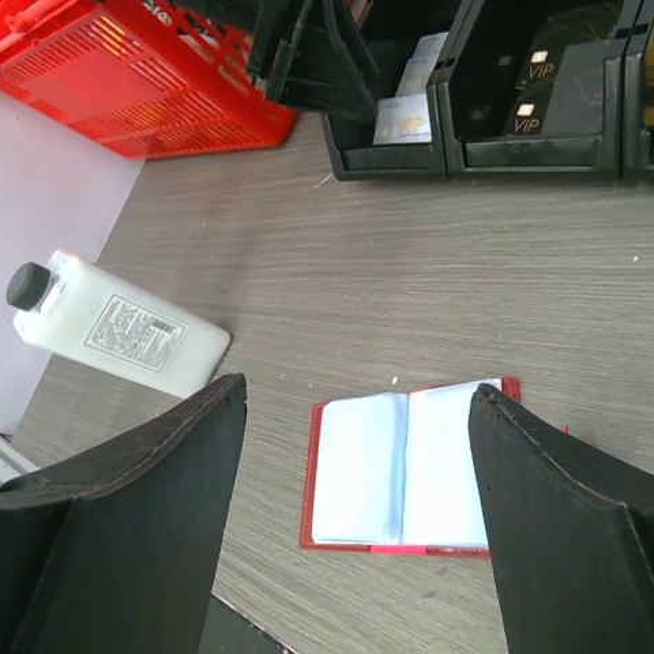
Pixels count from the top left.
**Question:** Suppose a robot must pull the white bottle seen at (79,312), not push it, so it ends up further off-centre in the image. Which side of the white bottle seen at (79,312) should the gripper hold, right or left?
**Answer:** left

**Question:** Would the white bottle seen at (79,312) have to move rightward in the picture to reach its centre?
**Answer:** yes

